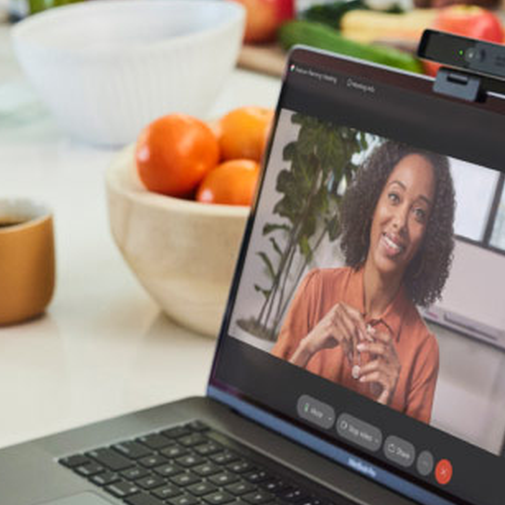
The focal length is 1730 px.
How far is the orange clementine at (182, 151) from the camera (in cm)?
130.1
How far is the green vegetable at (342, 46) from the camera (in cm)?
180.1
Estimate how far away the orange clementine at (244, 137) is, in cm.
132.5
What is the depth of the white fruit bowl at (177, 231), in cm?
125.9
